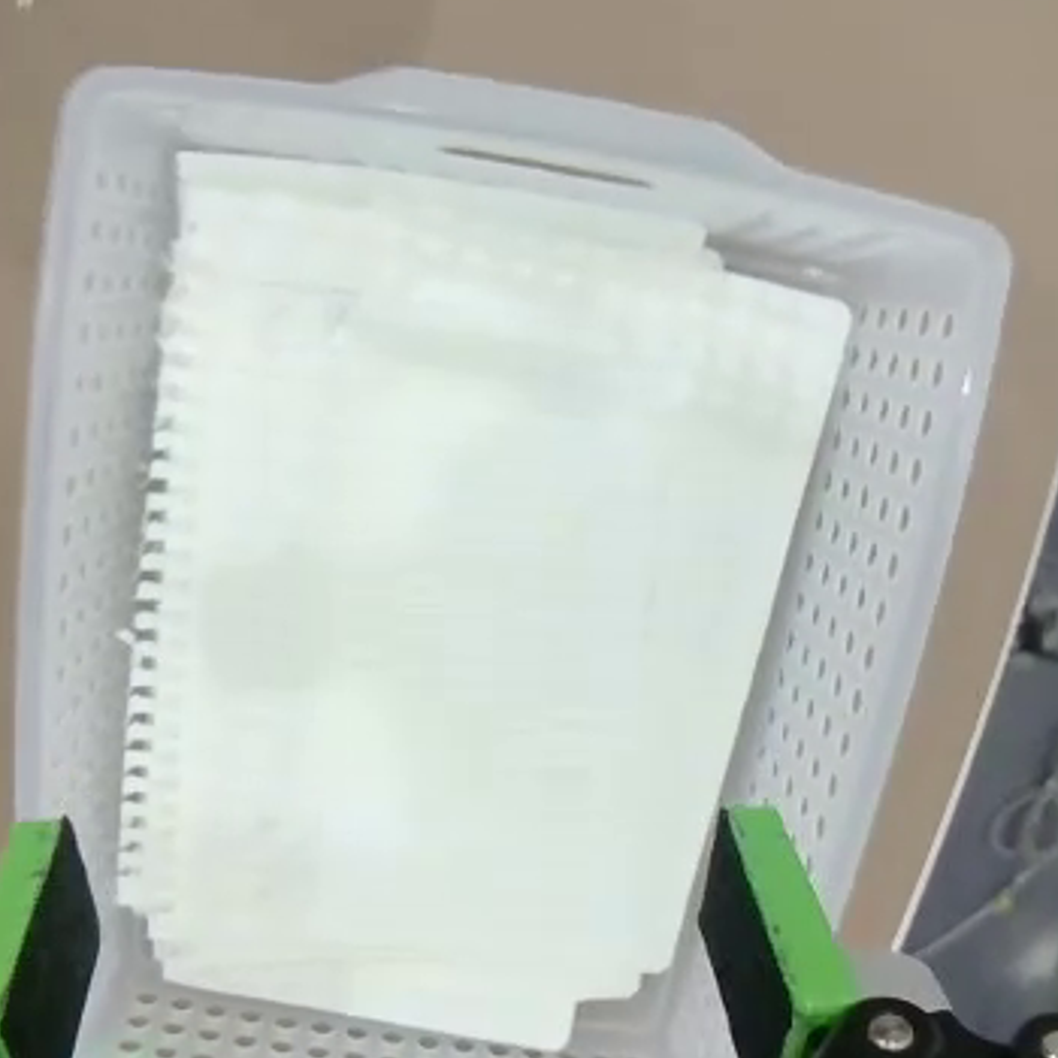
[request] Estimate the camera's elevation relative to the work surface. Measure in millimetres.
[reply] 306 millimeters
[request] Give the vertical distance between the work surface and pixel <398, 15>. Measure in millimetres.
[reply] 0 millimeters
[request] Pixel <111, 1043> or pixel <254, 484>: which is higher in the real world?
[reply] pixel <111, 1043>
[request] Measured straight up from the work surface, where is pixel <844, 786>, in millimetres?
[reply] 67 millimeters
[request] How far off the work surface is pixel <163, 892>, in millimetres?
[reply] 17 millimeters
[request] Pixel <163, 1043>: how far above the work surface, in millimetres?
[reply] 35 millimeters
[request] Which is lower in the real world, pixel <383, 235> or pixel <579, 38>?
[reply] pixel <579, 38>
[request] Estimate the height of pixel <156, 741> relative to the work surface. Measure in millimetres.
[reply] 17 millimeters
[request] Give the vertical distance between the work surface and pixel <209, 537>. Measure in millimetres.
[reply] 16 millimeters
